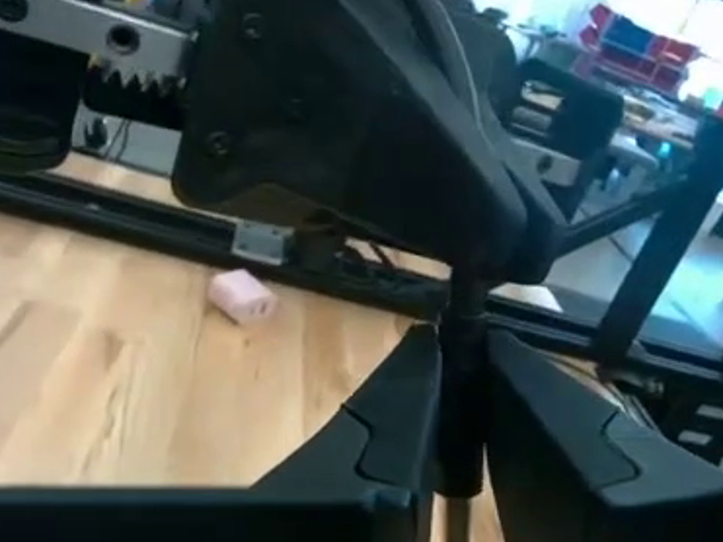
The white charger block length?
(A) 1.0 inches (B) 9.9 inches (C) 2.2 inches (D) 4.7 inches
Answer: C
Grasp planning: width of the white charger block?
(A) 1.0 inches (B) 1.6 inches
Answer: B
Checking: how far is the white charger block from my camera right now?
(A) 12.6 inches (B) 58.3 inches (C) 21.0 inches (D) 35.0 inches
Answer: C
